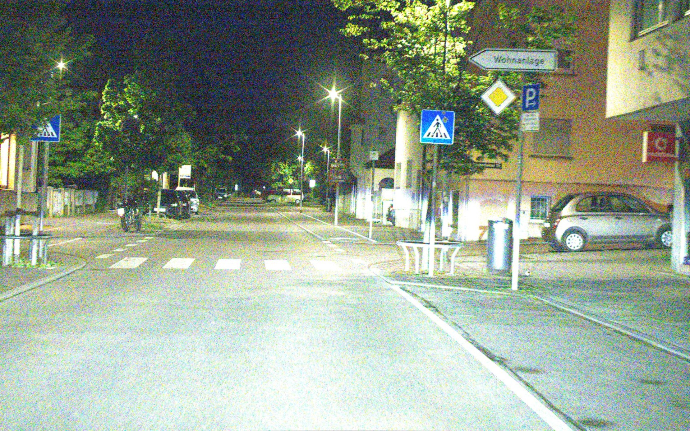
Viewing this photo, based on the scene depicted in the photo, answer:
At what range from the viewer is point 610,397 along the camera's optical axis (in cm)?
941

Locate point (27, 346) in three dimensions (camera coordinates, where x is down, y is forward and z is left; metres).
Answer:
(1.28, 11.70, 2.99)

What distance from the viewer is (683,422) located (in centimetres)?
842

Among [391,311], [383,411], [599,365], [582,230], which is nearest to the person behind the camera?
[383,411]

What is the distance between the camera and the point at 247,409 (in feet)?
28.3

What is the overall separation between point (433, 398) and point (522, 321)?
6148 mm

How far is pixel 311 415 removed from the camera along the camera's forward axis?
8.55 meters

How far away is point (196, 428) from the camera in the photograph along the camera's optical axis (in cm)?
800

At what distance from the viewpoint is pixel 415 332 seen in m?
13.7

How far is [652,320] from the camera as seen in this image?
597 inches

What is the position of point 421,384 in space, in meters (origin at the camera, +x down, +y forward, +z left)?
(1.39, 9.89, -0.63)

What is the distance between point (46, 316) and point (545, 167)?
26616 millimetres

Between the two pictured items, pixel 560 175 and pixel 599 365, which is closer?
pixel 599 365

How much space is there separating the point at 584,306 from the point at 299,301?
3.95 m

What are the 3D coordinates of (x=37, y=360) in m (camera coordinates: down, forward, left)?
(1.31, 10.86, 2.69)

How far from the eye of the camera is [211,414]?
846 cm

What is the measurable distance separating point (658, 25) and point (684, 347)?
11.5 m

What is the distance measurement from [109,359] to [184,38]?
36.8 m

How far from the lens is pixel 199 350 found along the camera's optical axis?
38.6 feet

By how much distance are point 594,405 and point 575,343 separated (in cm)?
400

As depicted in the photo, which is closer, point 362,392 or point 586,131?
point 362,392

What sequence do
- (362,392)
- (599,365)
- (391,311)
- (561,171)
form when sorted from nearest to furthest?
1. (362,392)
2. (599,365)
3. (391,311)
4. (561,171)
